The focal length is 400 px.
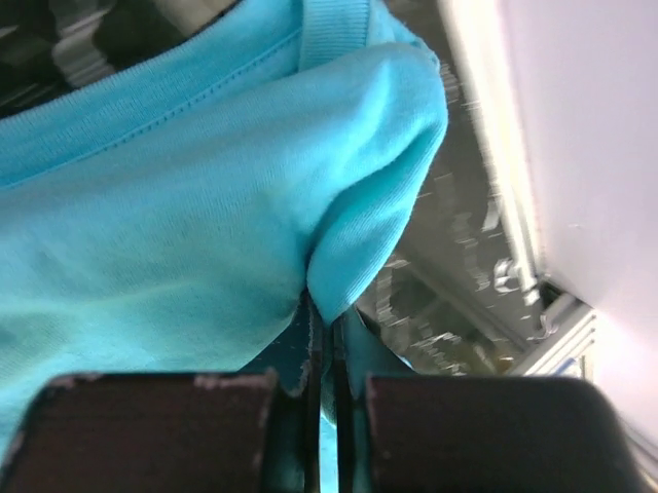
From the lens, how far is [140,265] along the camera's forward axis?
110 millimetres

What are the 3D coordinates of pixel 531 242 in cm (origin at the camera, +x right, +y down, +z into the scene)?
(16.3, -0.7, 33.0)

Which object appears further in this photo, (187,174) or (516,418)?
(187,174)

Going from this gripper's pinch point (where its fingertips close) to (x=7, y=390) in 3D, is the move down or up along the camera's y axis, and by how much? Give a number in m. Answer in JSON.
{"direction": "down", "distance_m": 0.021}

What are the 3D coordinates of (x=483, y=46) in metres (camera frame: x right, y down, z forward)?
(0.059, -0.079, 0.155)

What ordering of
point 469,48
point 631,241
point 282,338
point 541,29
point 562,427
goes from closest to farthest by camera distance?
1. point 562,427
2. point 282,338
3. point 469,48
4. point 541,29
5. point 631,241

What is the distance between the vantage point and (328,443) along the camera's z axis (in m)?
0.11

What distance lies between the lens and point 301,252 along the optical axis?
0.13 m

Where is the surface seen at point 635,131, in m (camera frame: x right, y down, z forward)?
(0.141, -0.055, 0.185)

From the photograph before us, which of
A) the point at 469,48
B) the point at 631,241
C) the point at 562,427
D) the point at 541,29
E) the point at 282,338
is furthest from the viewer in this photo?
the point at 631,241

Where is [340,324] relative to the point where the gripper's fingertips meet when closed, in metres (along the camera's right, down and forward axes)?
(0.004, 0.001, -0.037)

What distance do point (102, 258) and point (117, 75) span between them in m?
0.05

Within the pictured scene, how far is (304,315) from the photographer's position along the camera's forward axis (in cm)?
12.0

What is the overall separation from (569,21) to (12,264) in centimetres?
21.5

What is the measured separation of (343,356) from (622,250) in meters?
0.25

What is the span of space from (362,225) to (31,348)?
0.330ft

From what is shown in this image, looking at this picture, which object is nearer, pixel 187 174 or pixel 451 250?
pixel 187 174

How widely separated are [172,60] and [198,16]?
1.3 centimetres

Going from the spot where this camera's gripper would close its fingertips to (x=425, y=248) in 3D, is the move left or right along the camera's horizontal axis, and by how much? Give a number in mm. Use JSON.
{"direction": "right", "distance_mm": 45}

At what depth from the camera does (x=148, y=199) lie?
103 mm

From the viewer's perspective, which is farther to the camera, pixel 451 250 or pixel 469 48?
pixel 451 250

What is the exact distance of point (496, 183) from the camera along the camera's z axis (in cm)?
19.4

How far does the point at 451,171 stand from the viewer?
173mm

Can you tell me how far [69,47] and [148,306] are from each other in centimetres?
7.1

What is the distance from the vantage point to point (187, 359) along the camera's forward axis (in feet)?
0.46

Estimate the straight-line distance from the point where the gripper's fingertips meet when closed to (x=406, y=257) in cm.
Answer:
5.5

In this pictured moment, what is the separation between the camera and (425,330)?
9.06 inches
